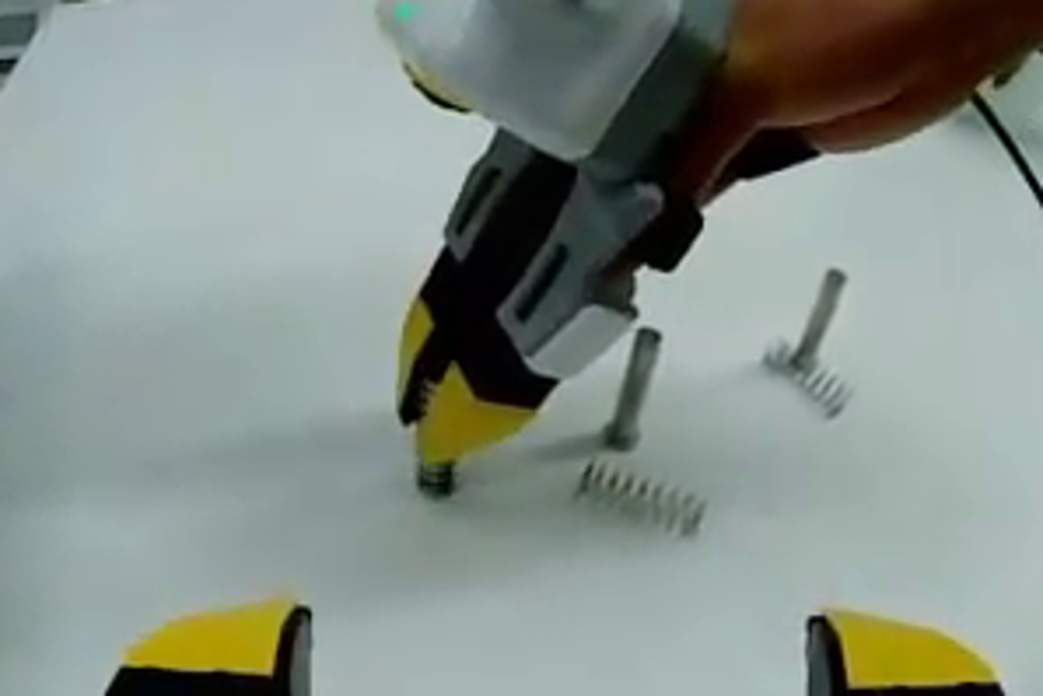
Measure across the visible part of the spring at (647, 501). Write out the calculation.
Real size: about 5.2 cm
Edge pixels: (583, 478), (702, 522)
Size in pixels = sqrt((702 - 583)^2 + (522 - 478)^2) = 127 px
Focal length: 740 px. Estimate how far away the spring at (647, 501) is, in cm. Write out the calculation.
Depth = focal length * real size / size in pixels = 740 * 5.2 / 127 = 30.3 cm
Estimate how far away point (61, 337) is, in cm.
31.1
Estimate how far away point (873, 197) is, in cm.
59.0
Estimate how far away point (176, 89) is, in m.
0.593
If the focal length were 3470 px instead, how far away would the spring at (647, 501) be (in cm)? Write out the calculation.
Depth = focal length * real size / size in pixels = 3470 * 5.2 / 127 = 142.1 cm
